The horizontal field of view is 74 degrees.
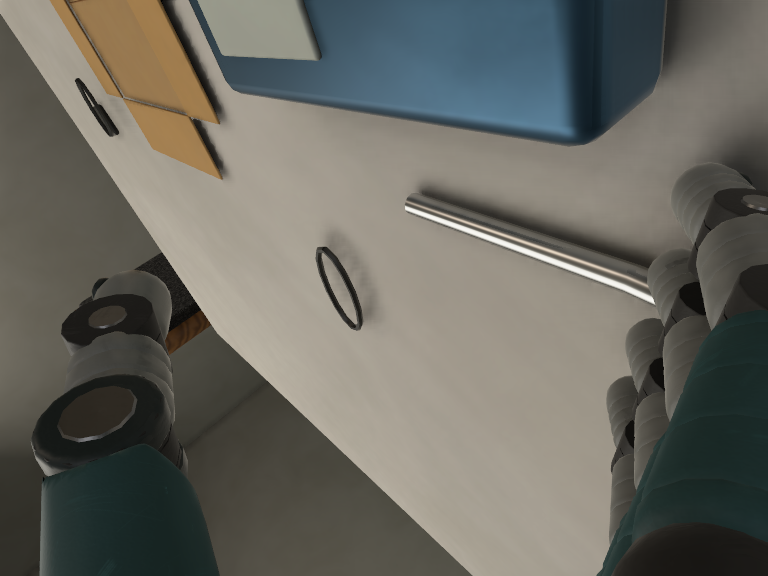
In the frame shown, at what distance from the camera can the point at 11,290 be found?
2470mm

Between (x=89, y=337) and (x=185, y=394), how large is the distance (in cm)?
348.2

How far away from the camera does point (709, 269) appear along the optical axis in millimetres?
90

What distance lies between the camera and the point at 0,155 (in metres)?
2.27

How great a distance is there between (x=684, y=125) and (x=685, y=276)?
3.7 centimetres

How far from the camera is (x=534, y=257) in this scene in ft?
0.59

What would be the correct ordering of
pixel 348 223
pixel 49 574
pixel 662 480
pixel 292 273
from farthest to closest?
pixel 292 273 > pixel 348 223 > pixel 49 574 > pixel 662 480

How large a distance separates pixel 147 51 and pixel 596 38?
1.210ft

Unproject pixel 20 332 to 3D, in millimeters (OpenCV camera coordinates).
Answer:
(-1840, 225, 2557)

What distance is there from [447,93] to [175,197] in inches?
22.54

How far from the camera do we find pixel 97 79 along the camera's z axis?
557mm

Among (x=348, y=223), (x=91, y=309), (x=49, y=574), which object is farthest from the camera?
(x=348, y=223)

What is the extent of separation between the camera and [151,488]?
83 mm

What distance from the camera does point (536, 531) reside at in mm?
379

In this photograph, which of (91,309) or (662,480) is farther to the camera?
(91,309)

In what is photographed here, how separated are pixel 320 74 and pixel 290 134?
12.8 centimetres

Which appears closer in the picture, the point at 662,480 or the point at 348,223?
the point at 662,480

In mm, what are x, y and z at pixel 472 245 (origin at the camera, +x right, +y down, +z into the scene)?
(39, -19, 220)

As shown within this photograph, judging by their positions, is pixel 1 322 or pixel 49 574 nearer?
pixel 49 574

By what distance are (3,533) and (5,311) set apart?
4.414 ft

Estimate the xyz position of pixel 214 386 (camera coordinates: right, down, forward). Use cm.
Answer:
(-115.0, 66.8, 342.6)

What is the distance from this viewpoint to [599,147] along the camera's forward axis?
0.476ft

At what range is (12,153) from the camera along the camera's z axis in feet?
7.52
